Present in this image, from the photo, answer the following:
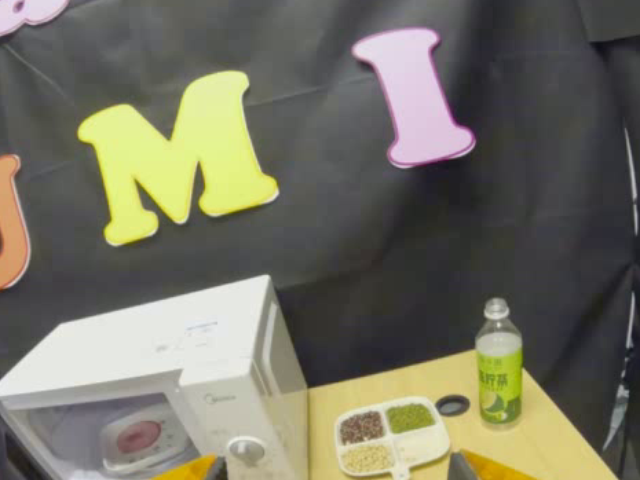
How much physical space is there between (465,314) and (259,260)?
17.27 inches

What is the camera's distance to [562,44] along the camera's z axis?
2.508 feet

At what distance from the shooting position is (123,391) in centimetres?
46.3

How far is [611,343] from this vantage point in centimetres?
87.5

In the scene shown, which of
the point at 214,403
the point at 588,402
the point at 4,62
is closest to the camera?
the point at 214,403

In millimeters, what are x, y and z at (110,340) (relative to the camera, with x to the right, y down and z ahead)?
(-324, 167, 610)

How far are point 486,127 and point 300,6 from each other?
0.463 meters

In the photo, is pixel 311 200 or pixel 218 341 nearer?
pixel 218 341

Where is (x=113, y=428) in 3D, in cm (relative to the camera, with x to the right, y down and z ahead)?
(-35.6, 35.3, 62.6)

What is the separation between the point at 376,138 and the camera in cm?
81.8

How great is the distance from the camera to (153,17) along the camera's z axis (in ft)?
2.508

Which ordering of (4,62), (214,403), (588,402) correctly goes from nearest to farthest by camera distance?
(214,403) < (4,62) < (588,402)

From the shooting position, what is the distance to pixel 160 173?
0.828 meters

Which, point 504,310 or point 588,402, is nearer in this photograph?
point 504,310

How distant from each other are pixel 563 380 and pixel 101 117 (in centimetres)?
123.0

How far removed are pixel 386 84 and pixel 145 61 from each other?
1.589ft

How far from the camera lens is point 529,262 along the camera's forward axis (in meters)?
0.845

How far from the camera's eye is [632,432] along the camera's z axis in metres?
0.865

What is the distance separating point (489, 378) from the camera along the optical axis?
51.7 cm

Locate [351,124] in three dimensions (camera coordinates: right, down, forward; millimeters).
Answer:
(59, -252, 818)

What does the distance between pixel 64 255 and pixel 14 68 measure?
1.644ft

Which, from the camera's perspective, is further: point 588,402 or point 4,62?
point 588,402

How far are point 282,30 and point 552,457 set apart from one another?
940 millimetres
